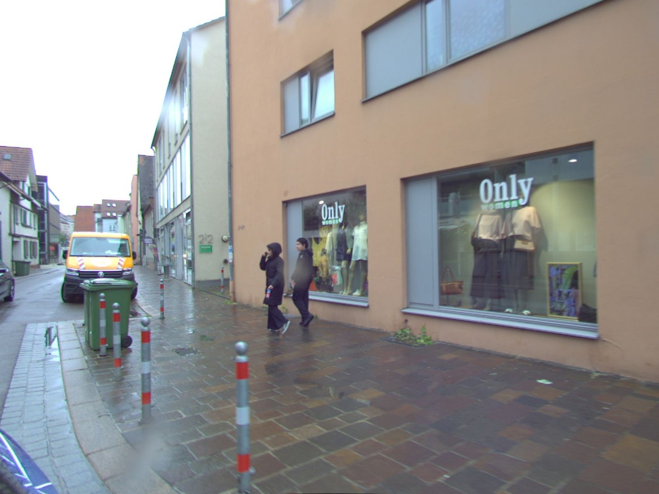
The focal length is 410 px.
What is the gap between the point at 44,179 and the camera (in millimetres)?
66762

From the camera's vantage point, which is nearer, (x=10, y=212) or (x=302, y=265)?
(x=302, y=265)

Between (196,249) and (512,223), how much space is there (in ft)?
41.2

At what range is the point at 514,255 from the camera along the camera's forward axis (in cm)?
608

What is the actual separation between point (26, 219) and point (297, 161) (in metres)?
42.4

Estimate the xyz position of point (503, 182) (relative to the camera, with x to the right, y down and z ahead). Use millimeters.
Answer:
(2689, -963, 6301)

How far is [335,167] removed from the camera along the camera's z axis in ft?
27.4

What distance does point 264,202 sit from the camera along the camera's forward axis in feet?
35.1

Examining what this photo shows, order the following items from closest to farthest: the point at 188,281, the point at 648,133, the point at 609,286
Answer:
the point at 648,133
the point at 609,286
the point at 188,281

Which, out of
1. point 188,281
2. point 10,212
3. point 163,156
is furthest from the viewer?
point 10,212

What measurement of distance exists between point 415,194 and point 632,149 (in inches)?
123

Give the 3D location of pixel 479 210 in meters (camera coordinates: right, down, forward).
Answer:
(2.50, -0.58, 6.82)

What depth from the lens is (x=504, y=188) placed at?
5.64 meters

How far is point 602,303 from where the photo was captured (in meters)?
5.33

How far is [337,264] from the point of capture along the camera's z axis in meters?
9.73

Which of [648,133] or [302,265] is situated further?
[302,265]

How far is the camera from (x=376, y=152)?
746 centimetres

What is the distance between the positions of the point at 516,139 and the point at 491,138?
0.36 m

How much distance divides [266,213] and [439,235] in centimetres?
528

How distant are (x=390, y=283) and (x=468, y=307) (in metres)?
1.53

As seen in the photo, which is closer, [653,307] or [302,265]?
[653,307]

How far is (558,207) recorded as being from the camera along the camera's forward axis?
19.2ft

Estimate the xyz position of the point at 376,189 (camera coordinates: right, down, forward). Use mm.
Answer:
(855, -1018, 7436)
